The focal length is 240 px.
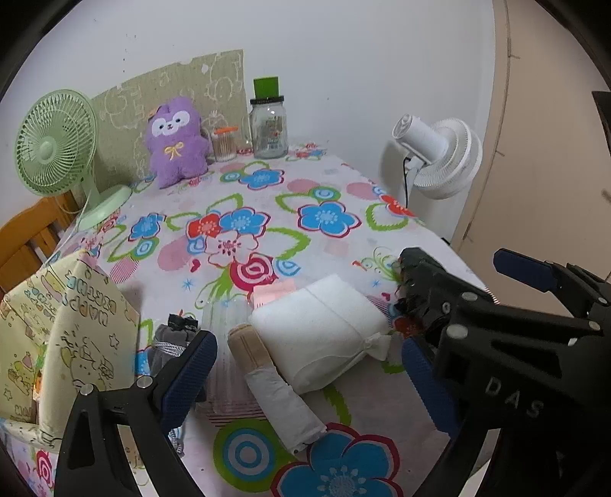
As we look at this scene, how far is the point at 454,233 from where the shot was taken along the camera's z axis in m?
1.161

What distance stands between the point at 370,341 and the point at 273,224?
0.196 metres

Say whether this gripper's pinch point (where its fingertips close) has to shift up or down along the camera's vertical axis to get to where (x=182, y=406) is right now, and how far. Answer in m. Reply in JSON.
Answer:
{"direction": "down", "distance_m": 0.019}

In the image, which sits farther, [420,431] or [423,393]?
[420,431]

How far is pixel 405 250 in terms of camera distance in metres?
0.210

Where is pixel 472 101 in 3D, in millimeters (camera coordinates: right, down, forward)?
(722, -727, 642)

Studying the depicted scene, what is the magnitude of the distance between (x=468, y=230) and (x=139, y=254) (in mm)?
1385

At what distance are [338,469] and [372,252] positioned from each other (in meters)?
0.213

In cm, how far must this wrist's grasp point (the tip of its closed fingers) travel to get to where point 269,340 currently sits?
3.8

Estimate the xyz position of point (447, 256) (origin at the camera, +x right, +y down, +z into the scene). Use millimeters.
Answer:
(169, -13, 249)

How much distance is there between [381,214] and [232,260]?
0.205 metres

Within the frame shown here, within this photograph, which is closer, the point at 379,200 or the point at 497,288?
the point at 379,200

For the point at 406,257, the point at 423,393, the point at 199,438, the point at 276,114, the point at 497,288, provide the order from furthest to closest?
1. the point at 497,288
2. the point at 276,114
3. the point at 406,257
4. the point at 199,438
5. the point at 423,393

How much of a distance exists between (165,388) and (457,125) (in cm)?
81.5

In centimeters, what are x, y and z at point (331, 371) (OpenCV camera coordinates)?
(1.6, 6.9, 14.4)

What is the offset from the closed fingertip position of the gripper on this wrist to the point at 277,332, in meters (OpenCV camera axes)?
(-0.021, 0.010, 0.026)

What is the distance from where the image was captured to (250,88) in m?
0.451

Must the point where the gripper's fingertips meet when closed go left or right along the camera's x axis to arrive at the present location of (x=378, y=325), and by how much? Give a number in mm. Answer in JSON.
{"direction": "right", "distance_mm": 52}

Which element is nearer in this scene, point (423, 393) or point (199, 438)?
point (423, 393)

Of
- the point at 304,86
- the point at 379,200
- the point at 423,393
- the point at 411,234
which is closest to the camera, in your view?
the point at 423,393

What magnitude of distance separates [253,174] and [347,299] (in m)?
0.340

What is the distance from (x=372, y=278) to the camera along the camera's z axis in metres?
0.229

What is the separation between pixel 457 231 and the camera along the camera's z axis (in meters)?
1.136

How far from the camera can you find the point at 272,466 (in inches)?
4.46

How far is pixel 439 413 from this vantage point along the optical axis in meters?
0.062

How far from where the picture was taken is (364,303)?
0.177 meters

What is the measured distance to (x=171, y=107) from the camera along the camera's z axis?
0.378 meters
